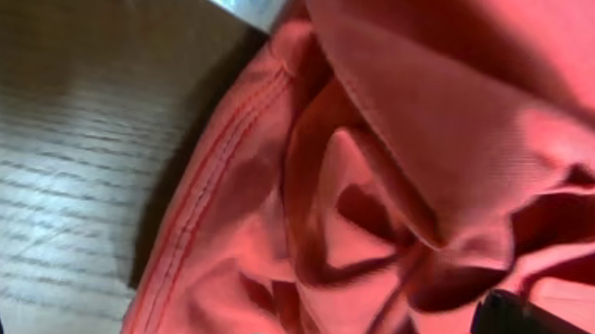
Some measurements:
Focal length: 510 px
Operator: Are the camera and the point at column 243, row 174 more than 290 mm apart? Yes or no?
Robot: No.
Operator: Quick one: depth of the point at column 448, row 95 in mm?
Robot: Its depth is about 138 mm.
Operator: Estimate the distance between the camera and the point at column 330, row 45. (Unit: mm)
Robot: 142 mm, roughly.
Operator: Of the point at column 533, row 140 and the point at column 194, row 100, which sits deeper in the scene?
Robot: That's the point at column 194, row 100.
